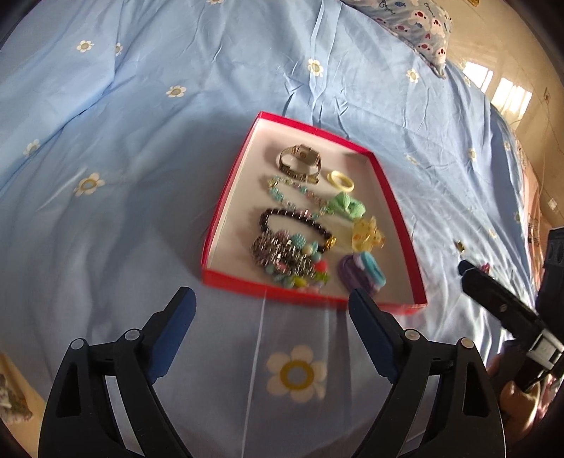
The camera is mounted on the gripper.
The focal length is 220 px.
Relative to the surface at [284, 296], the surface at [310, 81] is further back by 10 in.
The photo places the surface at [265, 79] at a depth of 16 in.
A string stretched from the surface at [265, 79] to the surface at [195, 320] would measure 19 in.
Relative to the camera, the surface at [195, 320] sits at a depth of 6 in.
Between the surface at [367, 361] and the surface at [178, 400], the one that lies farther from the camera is the surface at [367, 361].
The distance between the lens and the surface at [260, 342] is 6 in.
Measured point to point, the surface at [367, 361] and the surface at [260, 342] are 4 in apart.
